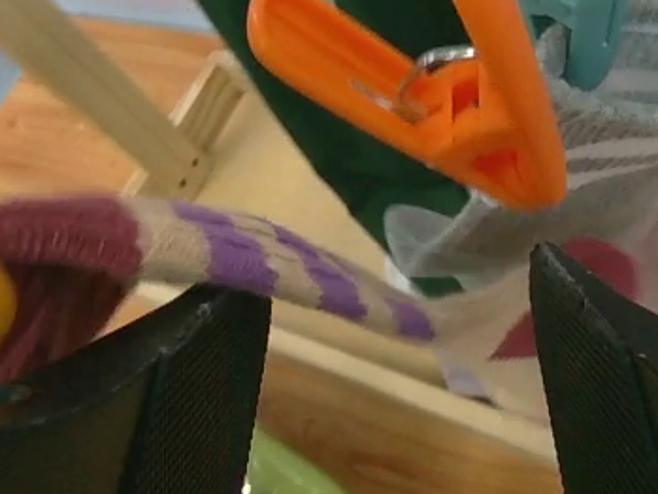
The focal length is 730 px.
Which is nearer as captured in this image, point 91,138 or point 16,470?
point 16,470

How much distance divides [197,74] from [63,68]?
23.8cm

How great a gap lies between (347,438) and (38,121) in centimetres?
50.1

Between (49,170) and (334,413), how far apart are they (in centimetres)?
41.1

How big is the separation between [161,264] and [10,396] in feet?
0.110

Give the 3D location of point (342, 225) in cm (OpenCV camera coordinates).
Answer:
(1.2, -1.9, 61.1)

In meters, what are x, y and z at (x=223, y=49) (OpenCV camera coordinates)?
(-0.100, -0.188, 0.693)

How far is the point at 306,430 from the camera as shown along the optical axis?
0.550 meters

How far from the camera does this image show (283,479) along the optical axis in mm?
522

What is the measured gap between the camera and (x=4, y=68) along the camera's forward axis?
90.2cm

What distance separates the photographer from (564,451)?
12.1 cm

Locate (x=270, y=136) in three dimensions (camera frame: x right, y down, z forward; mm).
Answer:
(-53, -103, 680)

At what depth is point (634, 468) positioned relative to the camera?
84 millimetres

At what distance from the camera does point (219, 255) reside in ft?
0.380

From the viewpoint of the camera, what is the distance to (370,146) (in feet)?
1.533

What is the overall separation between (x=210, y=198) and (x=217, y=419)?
22.58 inches

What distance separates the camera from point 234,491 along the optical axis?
0.122 meters

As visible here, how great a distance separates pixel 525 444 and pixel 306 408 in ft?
0.574

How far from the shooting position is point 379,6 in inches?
15.83
